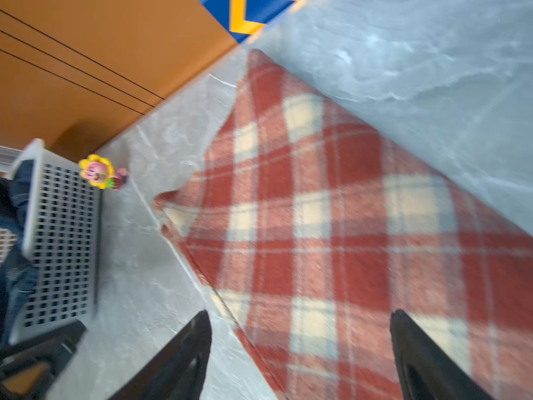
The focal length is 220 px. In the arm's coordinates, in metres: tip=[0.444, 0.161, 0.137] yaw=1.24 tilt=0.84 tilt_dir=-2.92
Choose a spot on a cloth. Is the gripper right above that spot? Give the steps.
Cloth: at (326, 234)
Going straight down, the gripper lands at: (361, 285)
Error right in the picture ≈ -0.031 m
Error up in the picture ≈ 0.039 m
Picture right, in the arm's axes = (cos(yaw), sin(yaw)) = (cos(1.24), sin(1.24)) = (0.325, 0.946)
Picture up, in the arm's axes = (-sin(yaw), cos(yaw)) = (-0.946, 0.325)
Move = error right · picture right + error up · picture up = -0.031 · (0.325, 0.946) + 0.039 · (-0.946, 0.325) = (-0.047, -0.017) m
New position = tip + move = (0.444, 0.161) + (-0.047, -0.017) = (0.397, 0.144) m
Distance to move = √((-0.047)² + (-0.017)²) = 0.050 m
Lined up (within 0.02 m)? 0.050 ≥ 0.02, so no
